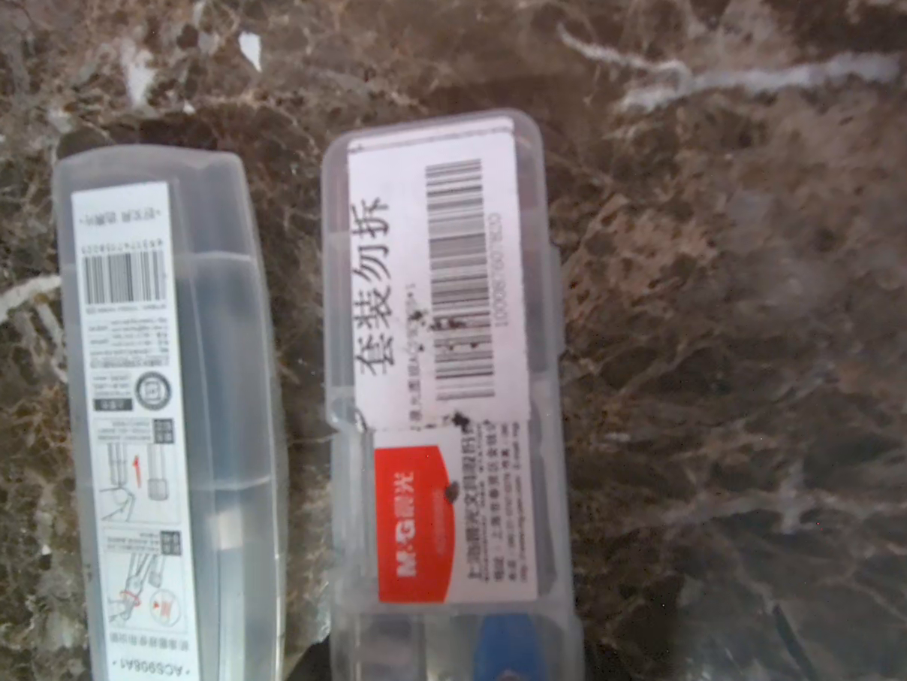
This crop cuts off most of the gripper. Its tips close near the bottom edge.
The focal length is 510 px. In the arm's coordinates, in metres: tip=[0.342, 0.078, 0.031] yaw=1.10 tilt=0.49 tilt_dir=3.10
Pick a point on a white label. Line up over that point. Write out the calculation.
White label: at (123, 216)
Spot straight below the gripper: (475, 620)
Error right in the image ≈ -0.070 m
Error up in the image ≈ 0.081 m
Image right, in the arm's axes = (cos(yaw), sin(yaw)) = (cos(1.10), sin(1.10)) = (0.454, 0.891)
Image up, in the arm's axes = (-sin(yaw), cos(yaw)) = (-0.891, 0.454)
Move = error right * image right + error up * image up = -0.070 * (0.454, 0.891) + 0.081 * (-0.891, 0.454) = (-0.104, -0.026) m
New position = tip + move = (0.342, 0.078) + (-0.104, -0.026) = (0.238, 0.052) m
Length of the move = sqrt((-0.104)^2 + (-0.026)^2) = 0.107 m
Lined up to begin with (within 0.02 m)? 0.107 >= 0.02, so no
